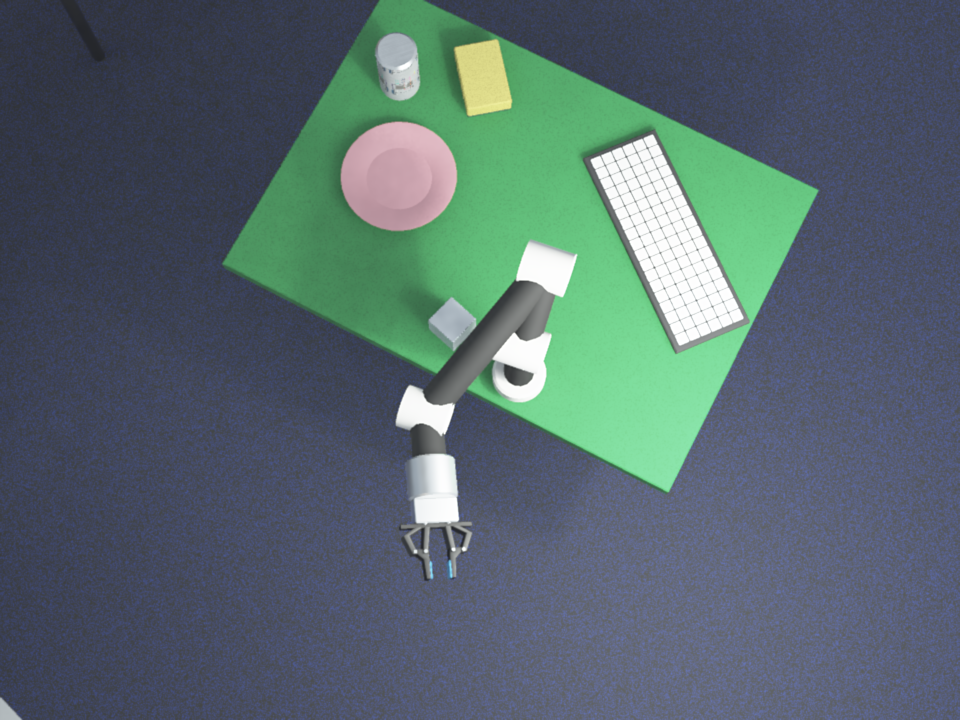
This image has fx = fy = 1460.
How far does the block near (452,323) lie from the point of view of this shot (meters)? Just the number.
2.27
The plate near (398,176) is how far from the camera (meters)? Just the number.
2.38
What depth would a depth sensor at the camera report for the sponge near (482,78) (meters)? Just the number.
2.39
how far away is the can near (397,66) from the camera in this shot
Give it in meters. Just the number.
2.30
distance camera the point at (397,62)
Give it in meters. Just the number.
2.30
